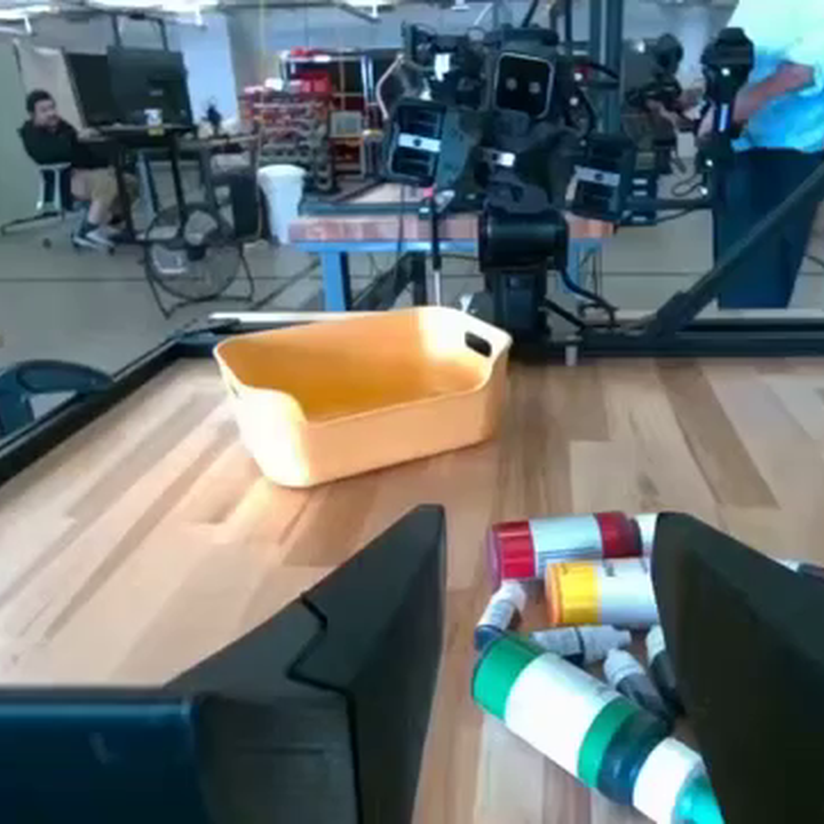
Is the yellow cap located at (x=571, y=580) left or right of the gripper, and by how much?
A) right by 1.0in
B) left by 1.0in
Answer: A)
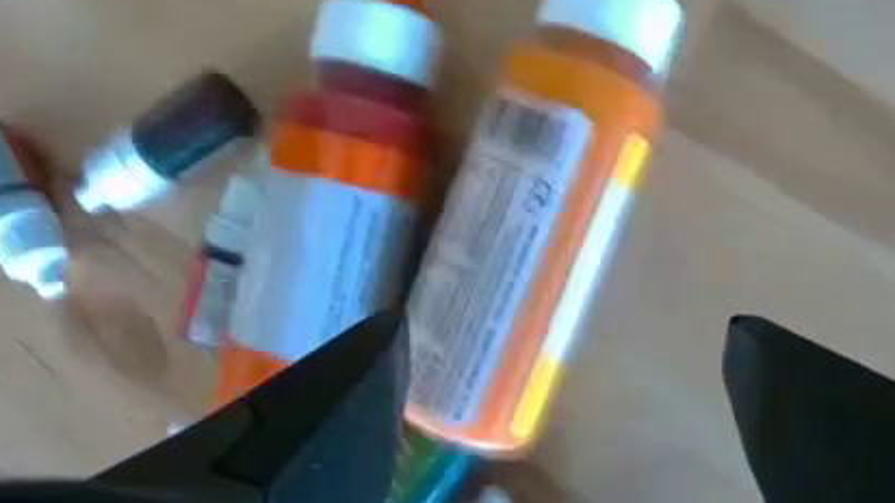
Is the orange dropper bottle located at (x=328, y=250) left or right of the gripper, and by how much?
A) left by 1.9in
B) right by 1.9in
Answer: A)
